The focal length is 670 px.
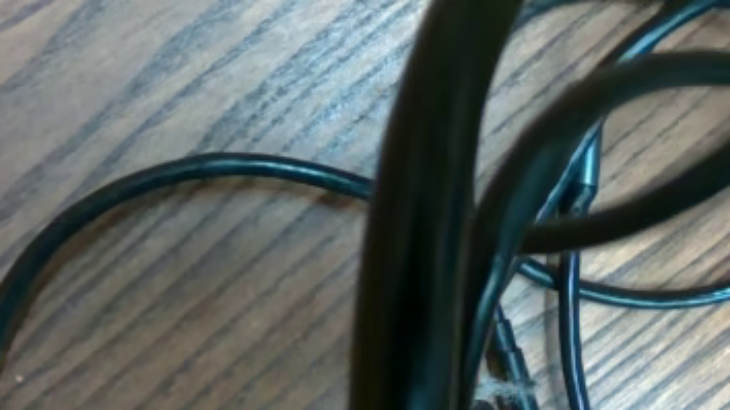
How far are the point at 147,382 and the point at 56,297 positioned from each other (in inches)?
1.08

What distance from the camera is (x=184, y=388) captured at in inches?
6.26

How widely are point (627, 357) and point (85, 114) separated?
14.3cm

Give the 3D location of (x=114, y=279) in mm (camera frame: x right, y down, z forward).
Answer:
(-56, 17, 159)

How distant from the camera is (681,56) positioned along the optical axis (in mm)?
165

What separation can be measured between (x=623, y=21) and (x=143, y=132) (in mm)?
123

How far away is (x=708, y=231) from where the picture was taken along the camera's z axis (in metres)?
0.168

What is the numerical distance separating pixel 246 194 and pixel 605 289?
0.092 meters

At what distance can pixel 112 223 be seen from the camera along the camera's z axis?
0.523ft

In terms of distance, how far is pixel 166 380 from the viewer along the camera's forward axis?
0.159 metres

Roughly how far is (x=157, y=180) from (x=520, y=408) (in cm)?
10.1

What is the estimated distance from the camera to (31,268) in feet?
0.515

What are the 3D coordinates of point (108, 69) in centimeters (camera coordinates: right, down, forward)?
(-5.8, -3.1, 16.1)

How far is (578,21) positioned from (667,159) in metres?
0.043

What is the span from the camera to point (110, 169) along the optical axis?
0.160 m

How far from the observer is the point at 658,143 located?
0.551 feet

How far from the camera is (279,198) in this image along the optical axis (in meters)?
0.162

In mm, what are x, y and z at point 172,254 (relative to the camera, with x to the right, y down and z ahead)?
(-43, 11, 160)
